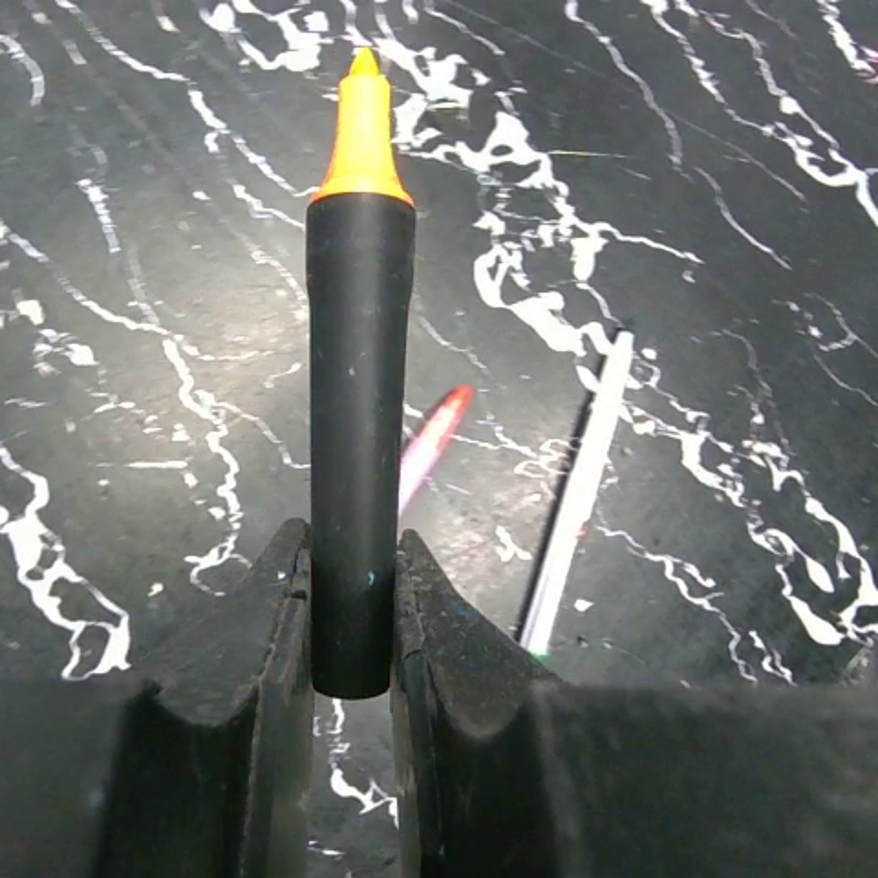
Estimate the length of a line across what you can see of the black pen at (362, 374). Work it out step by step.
Real span ≈ 1.4 cm
Edge pixels: (311, 374), (405, 374)
Span in pixels = 405 - 311 = 94 px
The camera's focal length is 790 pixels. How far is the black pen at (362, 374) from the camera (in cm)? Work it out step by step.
Distance from the camera = focal length · real span / span in pixels = 790 · 1.4 / 94 = 11.8 cm
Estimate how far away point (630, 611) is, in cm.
29.2
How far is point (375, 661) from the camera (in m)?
0.124
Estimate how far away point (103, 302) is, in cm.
26.6
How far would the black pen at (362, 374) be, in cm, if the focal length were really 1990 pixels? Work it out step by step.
Distance from the camera = focal length · real span / span in pixels = 1990 · 1.4 / 94 = 29.6 cm
